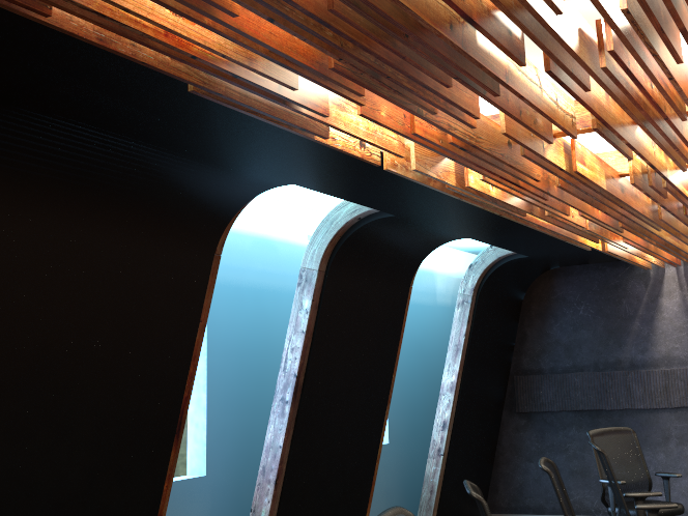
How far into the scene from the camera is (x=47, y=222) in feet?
16.5

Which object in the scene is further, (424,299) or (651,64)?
(424,299)

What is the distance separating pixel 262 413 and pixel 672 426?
503 cm

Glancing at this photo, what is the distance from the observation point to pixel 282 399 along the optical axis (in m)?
7.51

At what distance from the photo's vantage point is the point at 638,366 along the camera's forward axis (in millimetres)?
10894

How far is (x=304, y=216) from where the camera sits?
9590 mm

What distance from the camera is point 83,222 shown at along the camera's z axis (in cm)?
523

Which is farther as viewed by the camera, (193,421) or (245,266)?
(245,266)

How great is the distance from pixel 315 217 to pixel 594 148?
3.39 m

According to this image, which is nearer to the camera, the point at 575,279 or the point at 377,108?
the point at 377,108

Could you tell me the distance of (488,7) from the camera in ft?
10.3

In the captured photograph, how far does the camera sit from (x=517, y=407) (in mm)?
11605

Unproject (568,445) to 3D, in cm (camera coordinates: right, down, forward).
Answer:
(275, 228, 1124)

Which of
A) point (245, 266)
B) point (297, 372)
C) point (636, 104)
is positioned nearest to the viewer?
point (636, 104)

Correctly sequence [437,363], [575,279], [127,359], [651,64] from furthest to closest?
[437,363]
[575,279]
[127,359]
[651,64]

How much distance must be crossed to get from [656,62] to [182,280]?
346 cm

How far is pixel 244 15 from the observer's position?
10.0 feet

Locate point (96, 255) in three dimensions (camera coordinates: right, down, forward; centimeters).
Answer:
(-142, -2, 538)

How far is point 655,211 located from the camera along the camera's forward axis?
24.1ft

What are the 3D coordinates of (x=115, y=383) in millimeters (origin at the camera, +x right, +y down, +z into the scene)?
(-1371, 747, 5704)

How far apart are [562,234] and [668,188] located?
1890 mm

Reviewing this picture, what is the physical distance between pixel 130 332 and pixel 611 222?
3.98 meters

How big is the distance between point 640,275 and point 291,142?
721cm
